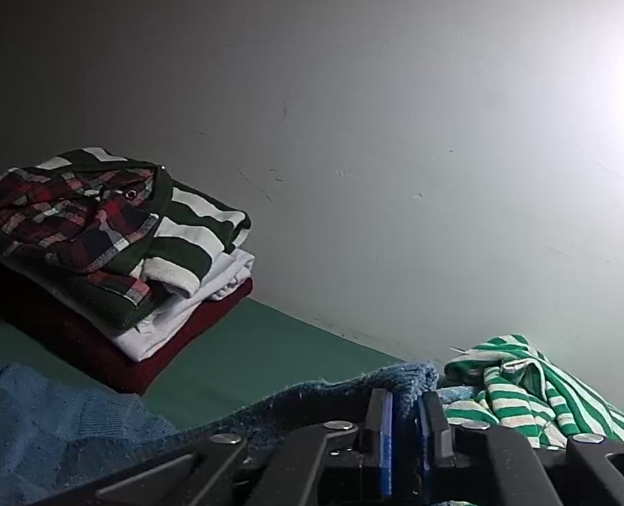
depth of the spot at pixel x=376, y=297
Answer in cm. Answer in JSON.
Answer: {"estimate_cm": 57.2}
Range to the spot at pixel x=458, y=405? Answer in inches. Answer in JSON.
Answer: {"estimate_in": 14.8}
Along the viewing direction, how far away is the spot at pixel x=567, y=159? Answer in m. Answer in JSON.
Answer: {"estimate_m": 0.458}
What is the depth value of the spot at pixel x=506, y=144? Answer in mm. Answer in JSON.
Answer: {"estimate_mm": 477}
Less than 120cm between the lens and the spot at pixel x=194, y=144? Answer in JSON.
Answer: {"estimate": true}
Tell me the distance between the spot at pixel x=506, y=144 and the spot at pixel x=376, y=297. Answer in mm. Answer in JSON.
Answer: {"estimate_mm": 219}
